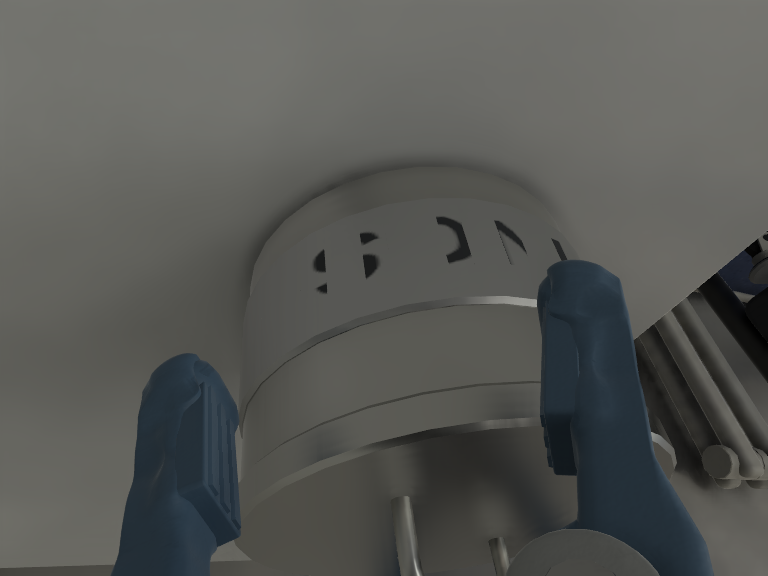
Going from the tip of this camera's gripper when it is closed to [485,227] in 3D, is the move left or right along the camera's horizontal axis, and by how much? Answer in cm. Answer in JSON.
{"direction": "right", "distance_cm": 3.3}

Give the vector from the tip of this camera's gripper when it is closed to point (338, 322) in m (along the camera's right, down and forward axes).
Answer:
(-0.012, -0.004, 0.028)

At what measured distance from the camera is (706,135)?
0.197 m

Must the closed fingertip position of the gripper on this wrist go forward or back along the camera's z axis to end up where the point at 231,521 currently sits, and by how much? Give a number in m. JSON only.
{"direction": "back", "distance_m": 0.027}

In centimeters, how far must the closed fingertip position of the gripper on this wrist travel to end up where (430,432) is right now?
2.3

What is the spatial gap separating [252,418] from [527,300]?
3.60 inches

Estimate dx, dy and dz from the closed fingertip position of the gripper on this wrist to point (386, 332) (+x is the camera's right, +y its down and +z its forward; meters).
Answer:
(0.002, -0.001, 0.022)

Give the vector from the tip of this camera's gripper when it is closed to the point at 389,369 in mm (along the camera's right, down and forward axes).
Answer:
(3, 8, 15)

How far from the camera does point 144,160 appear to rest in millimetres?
176

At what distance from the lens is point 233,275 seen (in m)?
0.223

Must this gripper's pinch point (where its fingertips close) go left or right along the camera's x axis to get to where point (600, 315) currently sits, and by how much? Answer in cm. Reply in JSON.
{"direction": "right", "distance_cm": 4.1}

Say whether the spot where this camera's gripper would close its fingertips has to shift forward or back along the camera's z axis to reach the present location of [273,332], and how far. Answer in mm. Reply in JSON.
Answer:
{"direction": "forward", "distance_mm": 45}

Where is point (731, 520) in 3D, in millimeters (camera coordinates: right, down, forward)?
(689, 461, 1050)

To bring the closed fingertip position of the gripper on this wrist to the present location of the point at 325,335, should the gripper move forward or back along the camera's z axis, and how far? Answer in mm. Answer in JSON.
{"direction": "forward", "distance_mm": 29}

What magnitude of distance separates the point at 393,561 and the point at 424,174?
14.8cm

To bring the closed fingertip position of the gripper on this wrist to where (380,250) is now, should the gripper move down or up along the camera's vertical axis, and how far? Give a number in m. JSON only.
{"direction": "up", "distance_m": 0.025}

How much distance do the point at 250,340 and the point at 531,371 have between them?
0.316 ft

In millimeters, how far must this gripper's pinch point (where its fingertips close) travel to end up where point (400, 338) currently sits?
21

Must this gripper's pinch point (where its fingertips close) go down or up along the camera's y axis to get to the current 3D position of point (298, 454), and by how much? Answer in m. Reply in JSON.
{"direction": "down", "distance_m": 0.029}

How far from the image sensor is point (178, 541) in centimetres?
8.3
